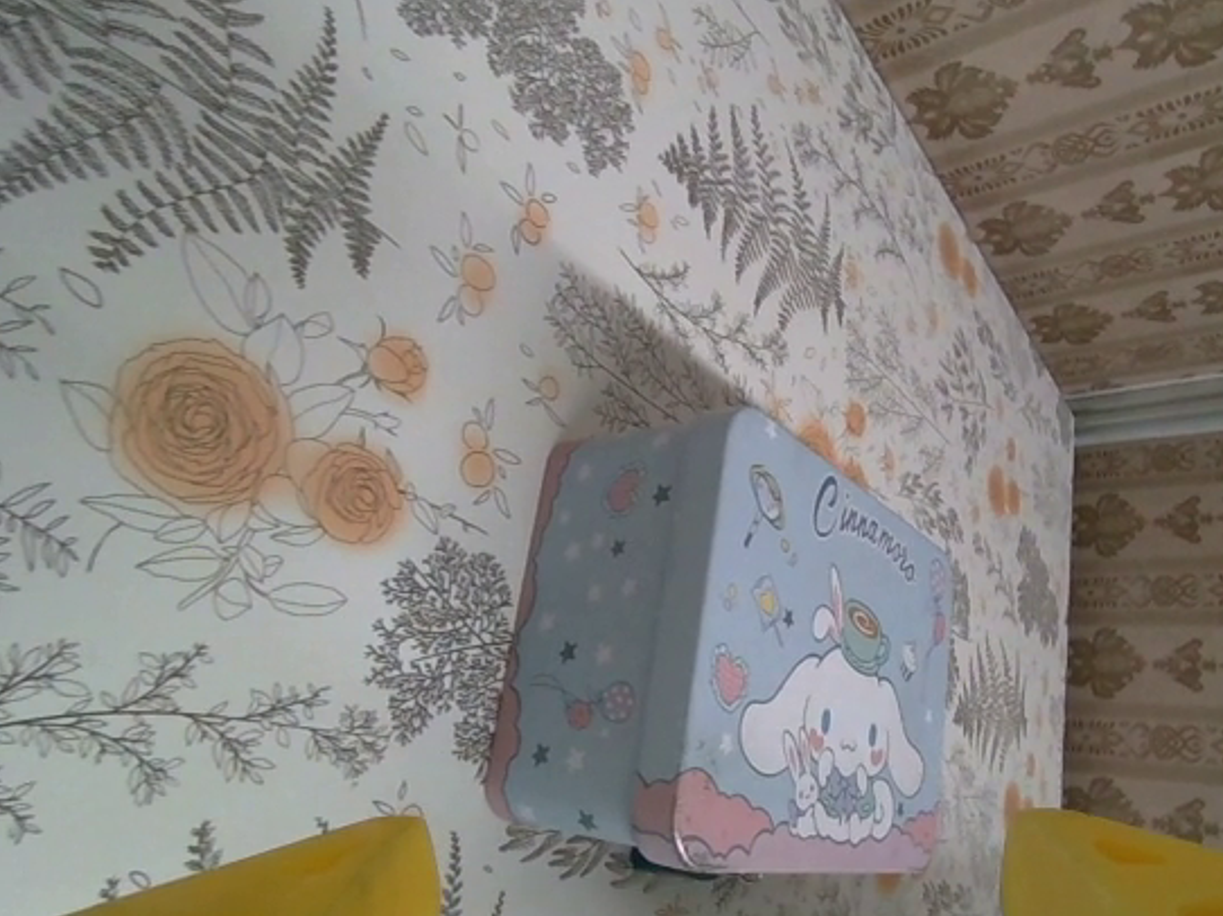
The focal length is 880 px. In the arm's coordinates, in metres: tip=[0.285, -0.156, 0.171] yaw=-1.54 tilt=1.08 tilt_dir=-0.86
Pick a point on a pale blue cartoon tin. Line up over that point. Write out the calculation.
Pale blue cartoon tin: at (725, 696)
Spot straight below the gripper: (109, 760)
Offset right in the picture: about 0.118 m
Offset up in the picture: about 0.008 m
Picture right, in the arm's axes = (cos(yaw), sin(yaw)) = (cos(-1.54), sin(-1.54)) = (0.031, -1.000)
Picture up, in the arm's axes = (-sin(yaw), cos(yaw)) = (1.000, 0.031)
Move = offset right * picture right + offset up * picture up = 0.118 * (0.031, -1.000) + 0.008 * (1.000, 0.031) = (0.012, -0.118) m
New position = tip + move = (0.285, -0.156) + (0.012, -0.118) = (0.297, -0.274) m
Distance to move = sqrt(0.012^2 + (-0.118)^2) = 0.119 m
Already lined up (within 0.02 m)? 0.119 >= 0.02, so no
